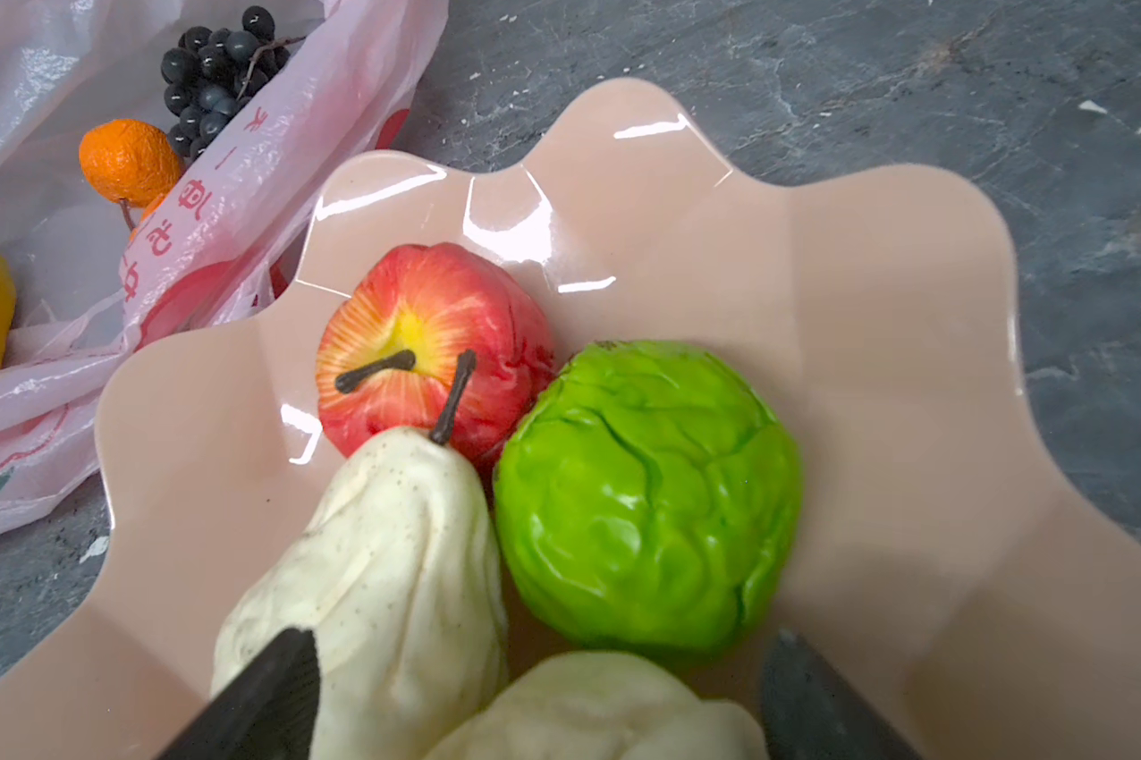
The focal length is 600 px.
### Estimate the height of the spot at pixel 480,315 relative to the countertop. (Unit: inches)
About 2.9 in

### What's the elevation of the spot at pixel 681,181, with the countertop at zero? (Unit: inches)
About 2.0 in

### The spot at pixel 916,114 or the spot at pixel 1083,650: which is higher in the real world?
The spot at pixel 1083,650

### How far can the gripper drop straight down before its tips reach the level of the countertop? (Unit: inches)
About 3.2 in

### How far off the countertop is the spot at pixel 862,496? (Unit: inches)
About 1.3 in

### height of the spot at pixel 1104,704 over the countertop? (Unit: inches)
About 2.2 in

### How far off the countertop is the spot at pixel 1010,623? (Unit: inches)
About 1.8 in

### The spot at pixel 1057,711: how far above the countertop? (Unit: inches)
About 2.0 in

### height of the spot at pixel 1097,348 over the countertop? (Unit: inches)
About 0.0 in

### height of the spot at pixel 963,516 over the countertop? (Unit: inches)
About 1.7 in

